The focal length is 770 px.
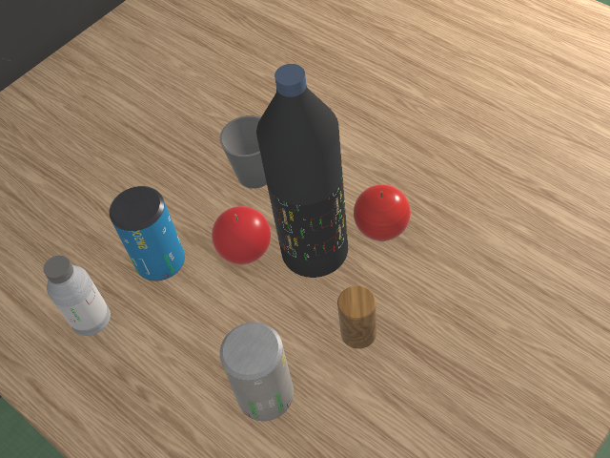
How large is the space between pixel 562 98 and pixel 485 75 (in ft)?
0.392

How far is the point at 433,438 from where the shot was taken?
2.795 ft

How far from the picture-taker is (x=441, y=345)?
91.5 cm

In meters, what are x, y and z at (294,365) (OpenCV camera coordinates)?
(-0.013, 0.163, 0.917)

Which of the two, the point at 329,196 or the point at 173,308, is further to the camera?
the point at 173,308

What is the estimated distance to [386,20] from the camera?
1.252 metres

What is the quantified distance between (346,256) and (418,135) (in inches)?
9.00

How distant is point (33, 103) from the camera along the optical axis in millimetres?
1211

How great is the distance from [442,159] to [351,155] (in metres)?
0.129

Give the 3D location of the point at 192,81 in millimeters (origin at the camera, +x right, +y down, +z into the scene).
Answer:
(-176, -230, 1209)

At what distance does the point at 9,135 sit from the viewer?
1177 millimetres

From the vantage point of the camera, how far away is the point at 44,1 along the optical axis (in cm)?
121.1

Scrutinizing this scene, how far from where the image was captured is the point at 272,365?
788 millimetres

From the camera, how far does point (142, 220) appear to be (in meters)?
0.907

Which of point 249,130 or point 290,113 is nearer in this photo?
point 290,113

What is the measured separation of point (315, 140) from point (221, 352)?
239 millimetres

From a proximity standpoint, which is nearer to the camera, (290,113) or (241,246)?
(290,113)
